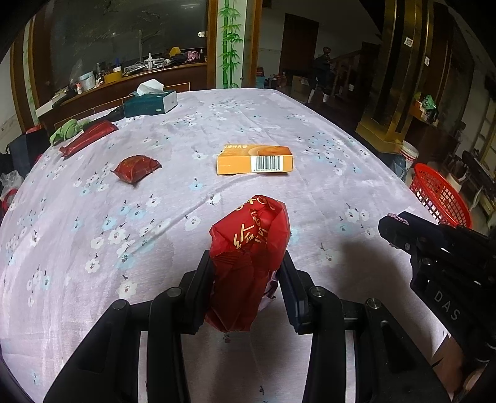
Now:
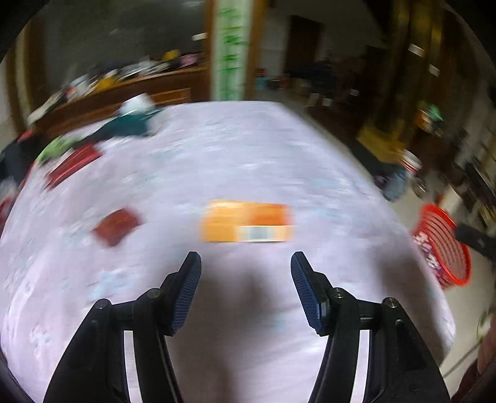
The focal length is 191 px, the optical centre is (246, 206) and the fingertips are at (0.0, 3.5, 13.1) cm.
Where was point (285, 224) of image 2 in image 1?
[290, 155]
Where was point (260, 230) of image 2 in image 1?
[267, 160]
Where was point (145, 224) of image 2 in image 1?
[161, 168]
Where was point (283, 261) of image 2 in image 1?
[289, 188]
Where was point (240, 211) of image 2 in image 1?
[247, 149]
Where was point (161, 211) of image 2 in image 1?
[176, 159]
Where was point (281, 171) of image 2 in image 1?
[284, 133]
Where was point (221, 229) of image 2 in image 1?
[230, 162]
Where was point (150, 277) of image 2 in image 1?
[166, 204]
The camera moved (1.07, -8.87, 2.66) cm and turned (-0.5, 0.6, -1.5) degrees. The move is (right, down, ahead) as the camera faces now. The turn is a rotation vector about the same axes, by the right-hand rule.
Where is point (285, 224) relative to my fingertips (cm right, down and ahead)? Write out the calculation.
In image 1: (290, 155)
Lens distortion: small
With the camera's turn undone = (290, 155) rotated by (0.5, -0.6, 1.5) degrees = (289, 154)
Disparity in y = 154 - 224 = -70 px
Pixels from centre = 154 - 206 = -52 px
Depth = (focal length × move down - pixels from centre × move ahead) / disparity = (191 × (-8.87) - (-52) × 2.66) / (-70) = (-1694.17 - (-138.32)) / (-70) = -1555.85 / (-70) = 22.2 cm
Right of the camera = (x - centre x) × depth / focal length = (285 - 246) × 22.2 / 191 = 4.5 cm
Down from the camera = (y - centre y) × depth / focal length = (224 - 206) × 22.2 / 191 = 2.1 cm
Offset = (right, down, depth) - fingertips = (4.5, 2.1, 22.2) - (0.0, 3.5, 13.1) = (4.5, -1.4, 9.1) cm
Between the fingers? no
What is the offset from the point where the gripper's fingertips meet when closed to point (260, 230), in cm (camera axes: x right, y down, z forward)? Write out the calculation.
In image 1: (267, 160)
Lens distortion: small
With the camera's turn undone = (267, 160) rotated by (0.5, -0.6, 1.5) degrees = (266, 159)
Disparity in y = 159 - 230 = -71 px
Pixels from centre = 159 - 206 = -47 px
Depth = (focal length × move down - pixels from centre × move ahead) / disparity = (191 × (-8.87) - (-47) × 2.66) / (-71) = (-1694.17 - (-125.02)) / (-71) = -1569.15 / (-71) = 22.1 cm
Right of the camera = (x - centre x) × depth / focal length = (260 - 246) × 22.1 / 191 = 1.6 cm
Down from the camera = (y - centre y) × depth / focal length = (230 - 206) × 22.1 / 191 = 2.8 cm
Offset = (right, down, depth) - fingertips = (1.6, 2.8, 22.1) - (0.0, 3.5, 13.1) = (1.6, -0.7, 9.0) cm
Between the fingers? no
